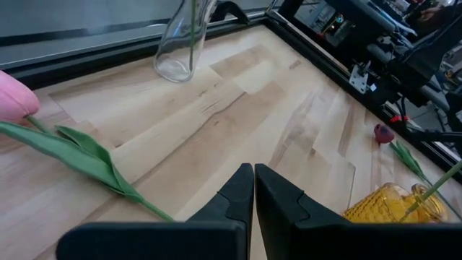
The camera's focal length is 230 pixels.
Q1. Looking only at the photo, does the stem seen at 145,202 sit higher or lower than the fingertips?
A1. lower

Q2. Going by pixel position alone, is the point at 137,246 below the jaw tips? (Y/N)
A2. Y

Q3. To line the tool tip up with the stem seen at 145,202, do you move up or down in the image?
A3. down

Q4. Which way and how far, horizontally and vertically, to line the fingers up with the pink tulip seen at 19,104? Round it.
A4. left: 7 inches and up: 1 inch

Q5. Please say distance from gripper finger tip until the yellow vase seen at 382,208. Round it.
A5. approx. 9 inches

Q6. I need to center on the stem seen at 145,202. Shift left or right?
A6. left

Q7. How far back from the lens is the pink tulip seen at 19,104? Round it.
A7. approx. 7 inches

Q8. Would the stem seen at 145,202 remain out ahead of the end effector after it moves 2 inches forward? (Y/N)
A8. Y

